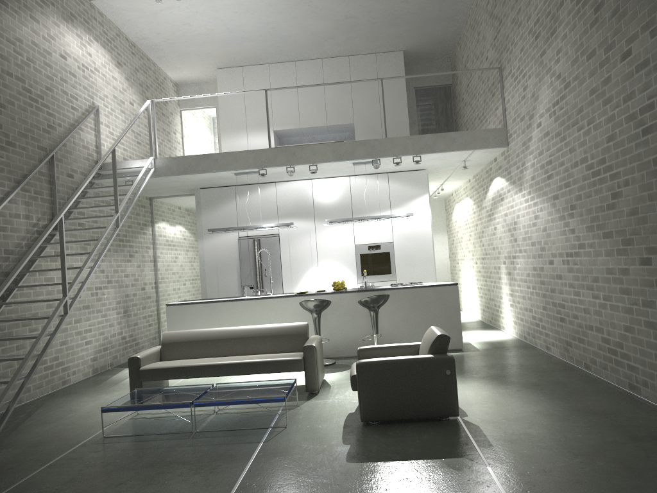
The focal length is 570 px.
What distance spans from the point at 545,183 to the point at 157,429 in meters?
5.33

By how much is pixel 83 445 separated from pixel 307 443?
6.43 ft

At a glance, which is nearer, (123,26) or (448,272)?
(123,26)

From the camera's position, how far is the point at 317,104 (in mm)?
12648

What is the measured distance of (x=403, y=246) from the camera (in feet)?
33.8

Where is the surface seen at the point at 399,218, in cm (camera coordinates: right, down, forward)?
(112, -44, 903)

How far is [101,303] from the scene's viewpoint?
893cm

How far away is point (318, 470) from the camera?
3828 mm

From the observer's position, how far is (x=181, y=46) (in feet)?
37.6

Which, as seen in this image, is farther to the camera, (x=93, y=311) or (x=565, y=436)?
(x=93, y=311)

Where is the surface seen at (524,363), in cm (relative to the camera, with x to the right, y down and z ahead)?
(240, 143, 696)

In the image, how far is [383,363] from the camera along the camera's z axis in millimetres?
4799

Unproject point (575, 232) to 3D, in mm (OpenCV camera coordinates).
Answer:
(2723, -152, 6264)

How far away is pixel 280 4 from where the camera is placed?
32.7 feet

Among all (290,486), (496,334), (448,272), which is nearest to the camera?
(290,486)

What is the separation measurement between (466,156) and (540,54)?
2.61 m

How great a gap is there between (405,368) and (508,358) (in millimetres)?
3138

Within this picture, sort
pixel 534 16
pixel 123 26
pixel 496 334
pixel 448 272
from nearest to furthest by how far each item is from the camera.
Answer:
1. pixel 534 16
2. pixel 496 334
3. pixel 123 26
4. pixel 448 272

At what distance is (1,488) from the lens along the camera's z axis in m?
3.93

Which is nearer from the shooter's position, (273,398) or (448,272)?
(273,398)

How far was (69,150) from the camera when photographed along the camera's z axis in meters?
8.30

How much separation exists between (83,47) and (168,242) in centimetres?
389

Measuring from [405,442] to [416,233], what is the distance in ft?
20.8
